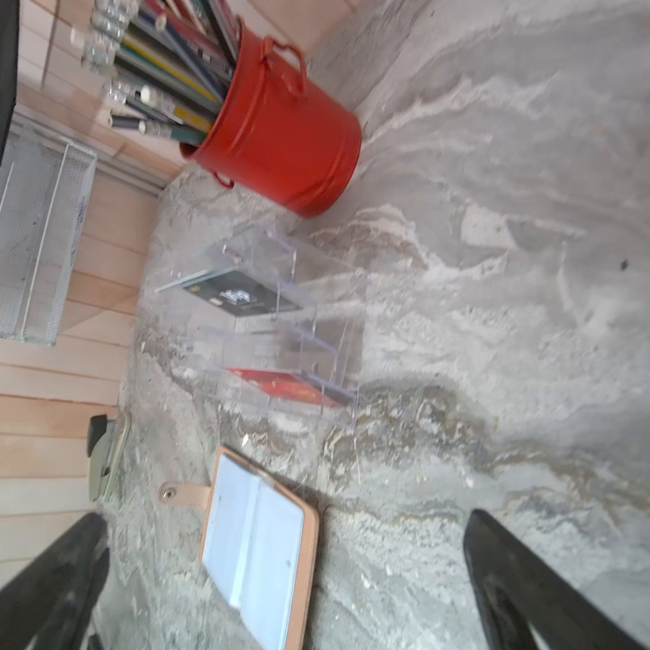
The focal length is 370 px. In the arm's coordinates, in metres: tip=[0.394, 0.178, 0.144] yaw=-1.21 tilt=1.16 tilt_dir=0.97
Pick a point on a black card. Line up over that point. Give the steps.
Black card: pixel (229, 291)
Going straight down, the gripper lands at: (503, 509)
Gap right in the image ≈ -0.113 m
Gap up in the image ≈ 0.124 m
Image right, in the arm's axes = (cos(yaw), sin(yaw)) = (cos(-1.21), sin(-1.21)) = (0.353, -0.936)
Image up, in the arm's axes = (-sin(yaw), cos(yaw)) = (0.936, 0.353)
Move = gap right * image right + gap up * image up = -0.113 * (0.353, -0.936) + 0.124 * (0.936, 0.353) = (0.076, 0.150) m
Target = tip + move = (0.394, 0.178) + (0.076, 0.150) = (0.470, 0.328) m
Length of the move = sqrt(0.076^2 + 0.150^2) = 0.168 m
Lined up to begin with (within 0.02 m)? 0.168 >= 0.02, so no
